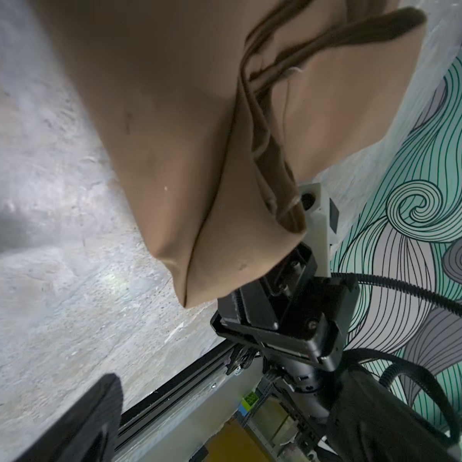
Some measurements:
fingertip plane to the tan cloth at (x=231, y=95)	5.7 centimetres
